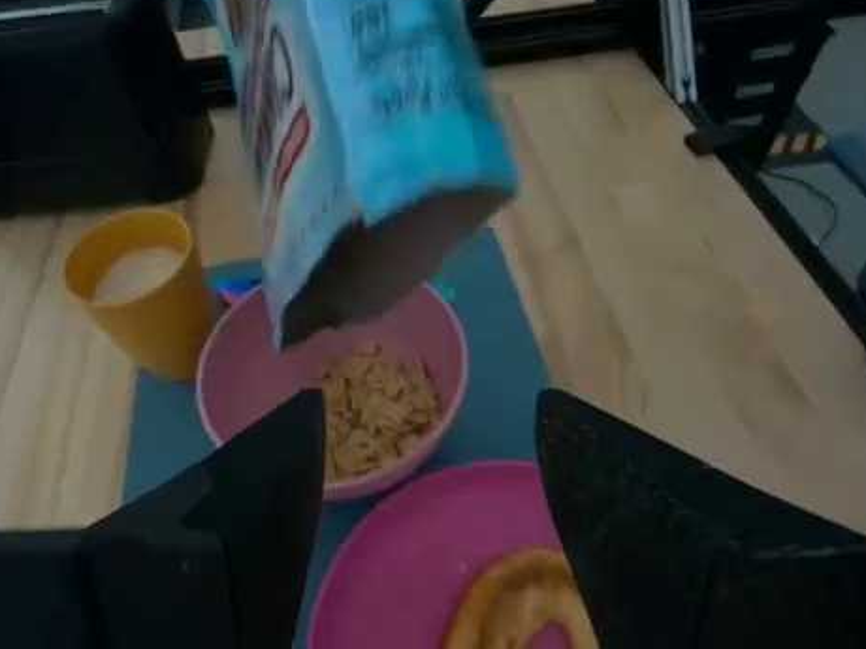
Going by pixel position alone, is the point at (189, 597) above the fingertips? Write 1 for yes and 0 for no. 0
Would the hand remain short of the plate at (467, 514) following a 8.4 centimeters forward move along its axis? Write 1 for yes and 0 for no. 1
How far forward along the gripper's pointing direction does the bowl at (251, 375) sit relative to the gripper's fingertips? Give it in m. 0.26
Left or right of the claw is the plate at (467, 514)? right
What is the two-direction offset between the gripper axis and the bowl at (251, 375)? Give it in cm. left by 10, then down by 11
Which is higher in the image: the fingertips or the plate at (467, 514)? the fingertips
